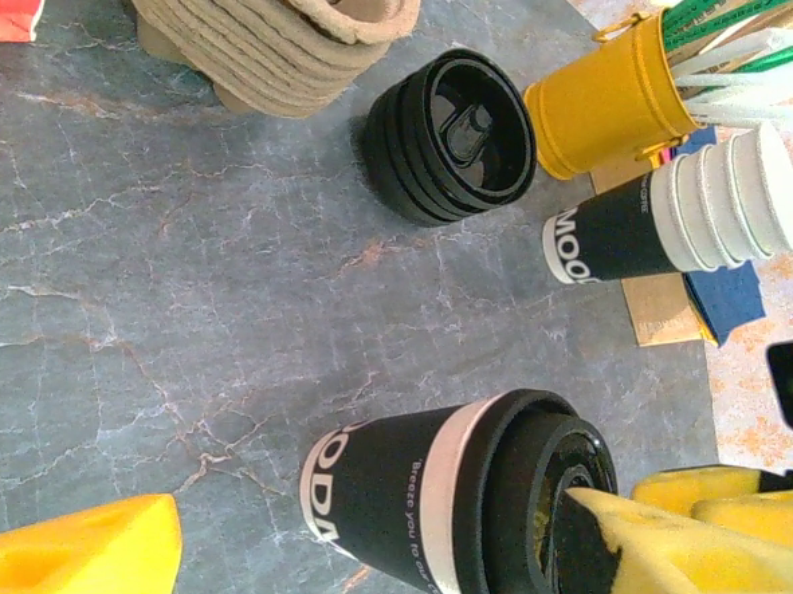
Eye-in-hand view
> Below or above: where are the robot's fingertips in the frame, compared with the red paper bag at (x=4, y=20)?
below
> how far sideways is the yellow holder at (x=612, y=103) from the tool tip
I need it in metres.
0.190 right
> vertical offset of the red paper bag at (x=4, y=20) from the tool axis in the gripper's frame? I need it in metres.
0.089 up
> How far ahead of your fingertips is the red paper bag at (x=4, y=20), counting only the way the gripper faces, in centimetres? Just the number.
15.3
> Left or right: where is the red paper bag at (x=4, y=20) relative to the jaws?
left
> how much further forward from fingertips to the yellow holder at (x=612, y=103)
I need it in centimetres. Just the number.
37.1
